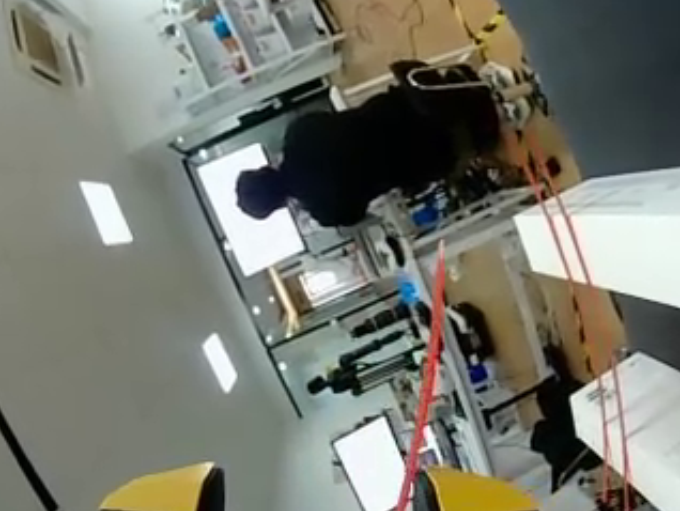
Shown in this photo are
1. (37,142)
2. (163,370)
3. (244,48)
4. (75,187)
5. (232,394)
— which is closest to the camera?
(37,142)

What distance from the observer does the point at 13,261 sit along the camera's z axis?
6.662 ft

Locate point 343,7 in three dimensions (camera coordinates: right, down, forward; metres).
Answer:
(0.050, -2.216, 3.597)

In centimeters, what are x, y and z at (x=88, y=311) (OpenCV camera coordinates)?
(-166.9, 35.6, 265.5)

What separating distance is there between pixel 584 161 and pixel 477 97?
3.276ft

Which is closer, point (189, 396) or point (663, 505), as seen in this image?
point (663, 505)

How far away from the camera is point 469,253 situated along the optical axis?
3560 mm

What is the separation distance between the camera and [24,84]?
2655 mm

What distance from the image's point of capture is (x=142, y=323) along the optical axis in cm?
338.6

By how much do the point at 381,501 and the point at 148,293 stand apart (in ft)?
8.629

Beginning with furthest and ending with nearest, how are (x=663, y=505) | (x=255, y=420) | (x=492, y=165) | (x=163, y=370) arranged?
1. (x=255, y=420)
2. (x=163, y=370)
3. (x=492, y=165)
4. (x=663, y=505)

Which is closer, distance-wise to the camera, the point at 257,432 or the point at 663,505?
the point at 663,505

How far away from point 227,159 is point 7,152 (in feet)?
5.117

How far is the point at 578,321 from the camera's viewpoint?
6.908 feet

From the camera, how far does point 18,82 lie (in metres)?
2.559

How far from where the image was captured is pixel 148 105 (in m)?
4.416

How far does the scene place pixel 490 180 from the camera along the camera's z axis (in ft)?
8.110

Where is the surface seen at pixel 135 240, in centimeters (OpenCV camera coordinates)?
(-189.9, -15.5, 390.6)

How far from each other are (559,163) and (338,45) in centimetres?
337.0

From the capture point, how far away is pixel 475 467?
2.142 meters

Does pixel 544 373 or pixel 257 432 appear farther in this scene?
pixel 257 432

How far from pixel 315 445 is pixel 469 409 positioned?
3878 millimetres

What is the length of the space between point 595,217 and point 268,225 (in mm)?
2047
